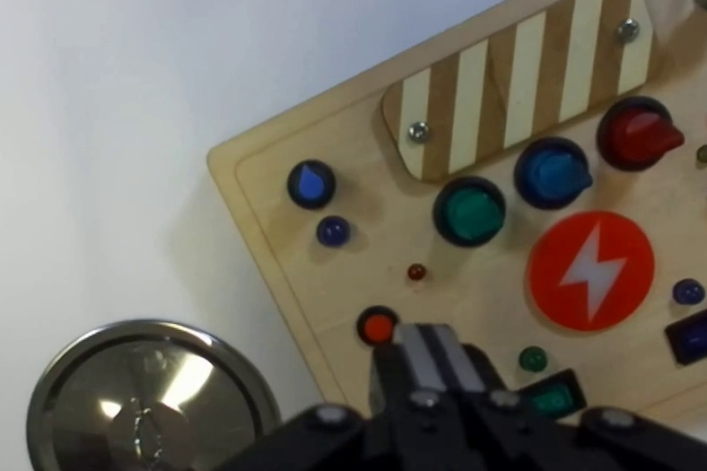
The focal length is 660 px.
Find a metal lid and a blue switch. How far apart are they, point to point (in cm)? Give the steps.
Metal lid: pixel (151, 404), depth: about 25.8 cm
Blue switch: pixel (554, 178), depth: about 19.6 cm
Difference across the image: about 15.5 cm
Depth difference = 25.8 - 19.6 = 6.2 cm
Total distance = sqrt(difference across the image^2 + depth difference^2) = sqrt(15.5^2 + 6.2^2) = 16.7 cm
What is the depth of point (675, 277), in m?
0.20
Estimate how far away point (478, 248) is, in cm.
20.5
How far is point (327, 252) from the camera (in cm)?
21.0
